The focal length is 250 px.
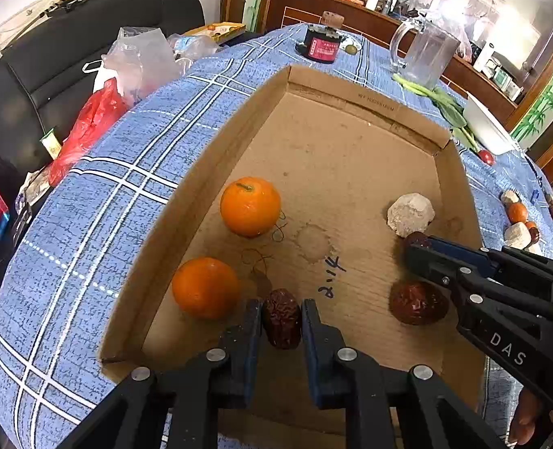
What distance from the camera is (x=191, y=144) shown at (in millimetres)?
188

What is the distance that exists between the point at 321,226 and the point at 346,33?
1.899ft

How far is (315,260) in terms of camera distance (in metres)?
0.153

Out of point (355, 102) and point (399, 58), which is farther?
point (399, 58)

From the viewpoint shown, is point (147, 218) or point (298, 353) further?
point (147, 218)

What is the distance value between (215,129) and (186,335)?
0.166m

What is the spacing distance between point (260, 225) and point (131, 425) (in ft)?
0.383

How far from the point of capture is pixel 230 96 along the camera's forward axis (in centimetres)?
23.2

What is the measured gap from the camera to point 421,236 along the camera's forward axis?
15.2 centimetres

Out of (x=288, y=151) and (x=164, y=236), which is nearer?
(x=164, y=236)

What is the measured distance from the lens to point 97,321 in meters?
0.108

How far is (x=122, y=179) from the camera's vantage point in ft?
0.507

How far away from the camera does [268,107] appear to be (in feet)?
0.713

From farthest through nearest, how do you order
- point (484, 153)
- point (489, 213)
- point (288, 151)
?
point (484, 153)
point (489, 213)
point (288, 151)

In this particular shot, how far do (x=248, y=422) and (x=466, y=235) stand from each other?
0.209 metres

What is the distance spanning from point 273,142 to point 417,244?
140 millimetres

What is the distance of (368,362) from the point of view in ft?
0.218

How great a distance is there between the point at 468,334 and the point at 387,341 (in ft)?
0.212

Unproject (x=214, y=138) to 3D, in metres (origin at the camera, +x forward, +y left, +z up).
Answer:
(0.145, 0.039, 0.054)

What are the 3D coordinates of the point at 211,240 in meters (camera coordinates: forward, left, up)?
(0.150, 0.040, -0.010)

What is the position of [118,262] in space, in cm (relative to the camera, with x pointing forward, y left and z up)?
(13.0, 9.8, -2.2)

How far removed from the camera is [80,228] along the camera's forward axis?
129 mm

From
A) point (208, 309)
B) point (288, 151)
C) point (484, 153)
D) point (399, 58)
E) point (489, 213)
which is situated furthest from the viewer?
point (399, 58)
